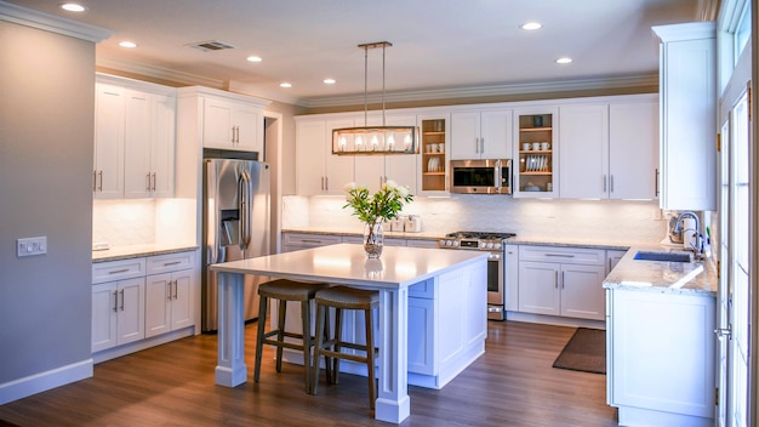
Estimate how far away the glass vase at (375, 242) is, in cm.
459.0
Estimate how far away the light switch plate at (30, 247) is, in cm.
404.7
